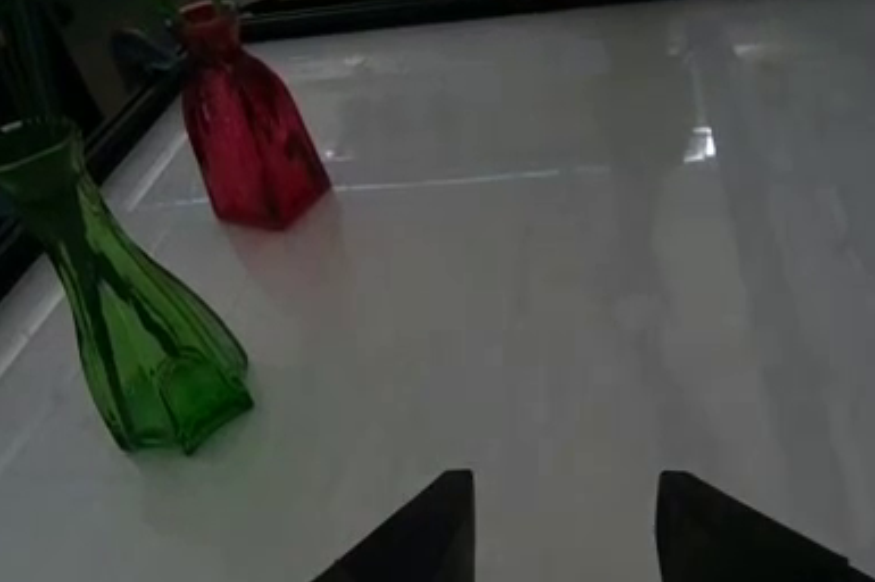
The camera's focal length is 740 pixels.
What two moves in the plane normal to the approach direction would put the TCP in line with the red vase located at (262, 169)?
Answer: Correction is 14.3 cm left and 2.8 cm up.
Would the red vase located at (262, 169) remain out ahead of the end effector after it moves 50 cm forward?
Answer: nope
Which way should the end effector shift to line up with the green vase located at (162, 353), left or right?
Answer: Pretty sure it's left.
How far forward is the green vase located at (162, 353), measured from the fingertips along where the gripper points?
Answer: Close to 17.7 cm.
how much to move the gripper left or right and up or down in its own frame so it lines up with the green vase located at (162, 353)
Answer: It's 14.6 cm left and 3.2 cm down in the gripper's frame.
